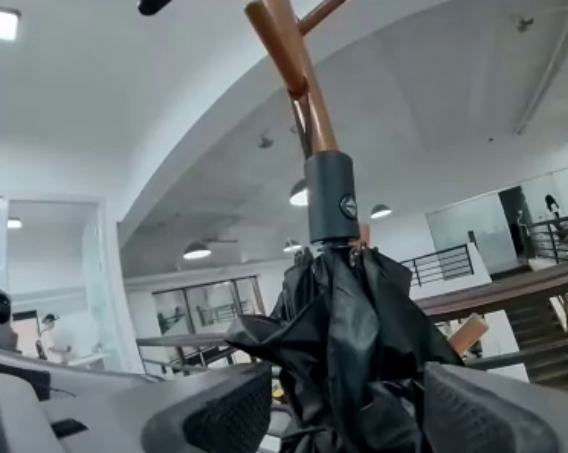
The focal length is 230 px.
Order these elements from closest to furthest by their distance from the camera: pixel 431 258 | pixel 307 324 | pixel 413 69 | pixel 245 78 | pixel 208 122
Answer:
pixel 307 324 → pixel 245 78 → pixel 208 122 → pixel 413 69 → pixel 431 258

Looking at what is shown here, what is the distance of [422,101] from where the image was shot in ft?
9.845

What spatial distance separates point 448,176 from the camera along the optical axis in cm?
453.2

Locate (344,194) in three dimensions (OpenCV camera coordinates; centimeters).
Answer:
(3.3, -1.8, 12.4)

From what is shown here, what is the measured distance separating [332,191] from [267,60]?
1218 millimetres

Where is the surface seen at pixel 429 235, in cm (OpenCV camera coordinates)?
(382.8, 18.6, 531.9)

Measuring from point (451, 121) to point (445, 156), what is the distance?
4.211ft

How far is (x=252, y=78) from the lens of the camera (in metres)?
1.135

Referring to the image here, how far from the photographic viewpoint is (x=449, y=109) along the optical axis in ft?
10.127

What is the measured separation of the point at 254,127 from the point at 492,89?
3.743 m

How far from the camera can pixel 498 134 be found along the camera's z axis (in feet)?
11.734

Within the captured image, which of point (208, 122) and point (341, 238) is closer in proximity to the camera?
point (341, 238)

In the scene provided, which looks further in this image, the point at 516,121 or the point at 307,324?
the point at 516,121

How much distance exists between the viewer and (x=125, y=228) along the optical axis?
247.3cm

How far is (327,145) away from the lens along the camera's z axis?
184 mm

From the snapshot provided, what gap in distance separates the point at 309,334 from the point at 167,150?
181.9 cm

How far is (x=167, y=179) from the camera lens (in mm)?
1849

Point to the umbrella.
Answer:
[344,379]
